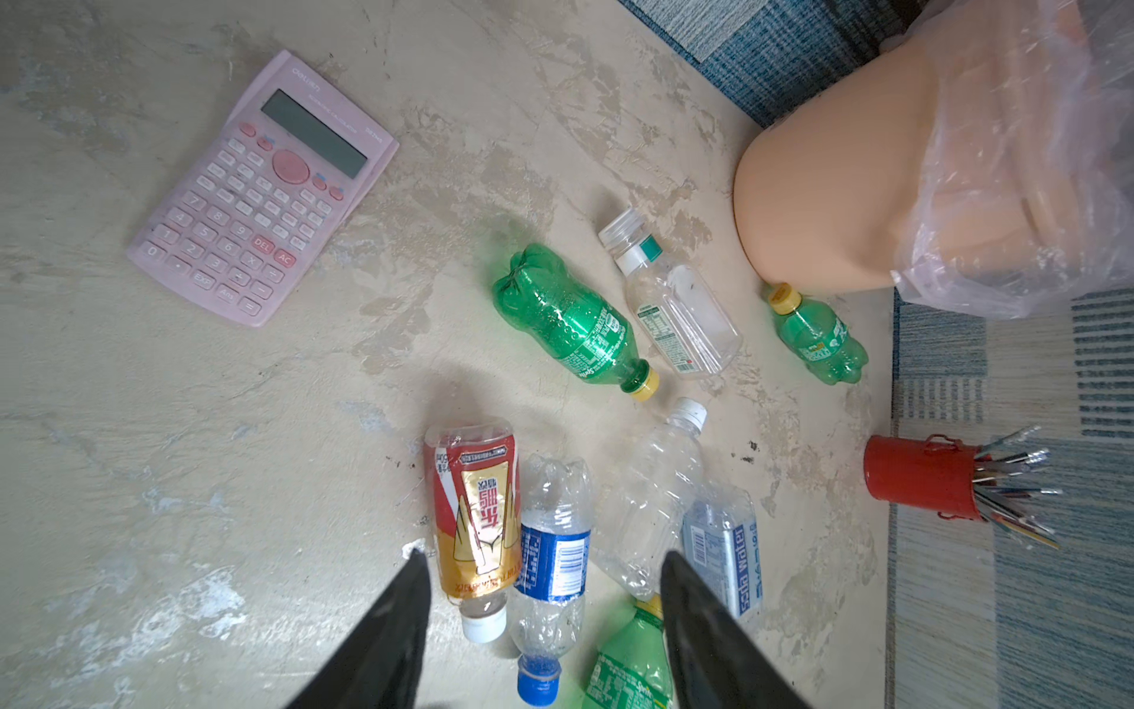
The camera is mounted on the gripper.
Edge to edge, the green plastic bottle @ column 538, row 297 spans 57 millimeters.
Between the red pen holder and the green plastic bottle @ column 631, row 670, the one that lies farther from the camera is the red pen holder.
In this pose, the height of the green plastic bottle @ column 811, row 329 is 62 millimeters.
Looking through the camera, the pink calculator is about 250 millimeters away.
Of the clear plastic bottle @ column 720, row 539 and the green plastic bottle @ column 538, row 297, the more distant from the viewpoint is the clear plastic bottle.
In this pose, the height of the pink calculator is 18 millimeters.
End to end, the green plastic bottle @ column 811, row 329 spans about 159 millimeters.
